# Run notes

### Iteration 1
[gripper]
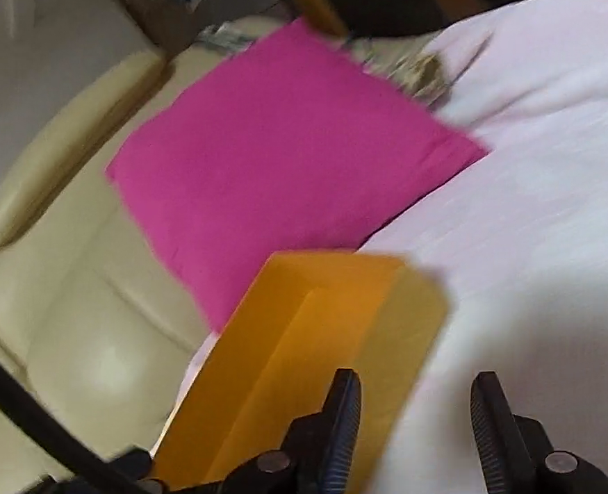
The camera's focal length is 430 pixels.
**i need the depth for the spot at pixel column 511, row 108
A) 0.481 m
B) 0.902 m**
A

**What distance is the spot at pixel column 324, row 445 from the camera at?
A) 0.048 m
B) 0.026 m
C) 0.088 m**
C

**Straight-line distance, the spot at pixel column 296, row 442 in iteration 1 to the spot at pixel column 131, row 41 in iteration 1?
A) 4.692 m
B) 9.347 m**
A

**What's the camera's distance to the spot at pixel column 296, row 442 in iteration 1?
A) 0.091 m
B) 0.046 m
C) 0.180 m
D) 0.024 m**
A


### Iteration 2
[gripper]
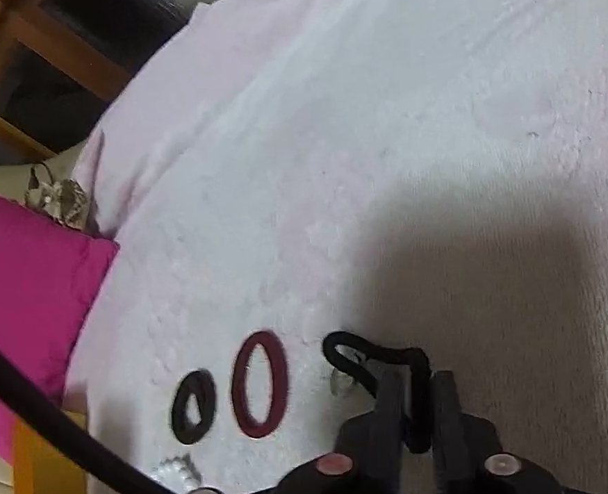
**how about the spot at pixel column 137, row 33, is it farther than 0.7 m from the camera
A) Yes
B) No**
A

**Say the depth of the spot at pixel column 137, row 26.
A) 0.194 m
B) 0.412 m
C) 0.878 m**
C

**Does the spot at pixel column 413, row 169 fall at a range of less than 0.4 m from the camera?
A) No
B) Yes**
B

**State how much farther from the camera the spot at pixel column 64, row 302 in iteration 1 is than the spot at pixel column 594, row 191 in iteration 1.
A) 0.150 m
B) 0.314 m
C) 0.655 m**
B

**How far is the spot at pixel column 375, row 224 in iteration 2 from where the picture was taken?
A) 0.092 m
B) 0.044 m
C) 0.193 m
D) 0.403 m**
C

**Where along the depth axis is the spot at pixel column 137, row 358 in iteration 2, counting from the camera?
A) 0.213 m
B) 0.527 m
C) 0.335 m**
C

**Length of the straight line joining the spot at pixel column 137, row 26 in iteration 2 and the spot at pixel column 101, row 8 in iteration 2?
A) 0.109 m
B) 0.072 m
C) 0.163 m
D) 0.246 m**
A

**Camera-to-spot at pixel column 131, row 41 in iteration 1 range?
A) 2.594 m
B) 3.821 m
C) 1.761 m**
B

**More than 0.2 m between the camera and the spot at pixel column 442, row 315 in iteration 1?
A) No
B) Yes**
B

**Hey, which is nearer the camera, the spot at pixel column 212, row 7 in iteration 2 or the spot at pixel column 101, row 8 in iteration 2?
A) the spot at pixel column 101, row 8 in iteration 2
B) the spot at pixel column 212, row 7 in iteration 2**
B

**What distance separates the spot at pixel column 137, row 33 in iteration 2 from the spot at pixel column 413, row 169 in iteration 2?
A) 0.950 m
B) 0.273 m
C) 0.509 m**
A

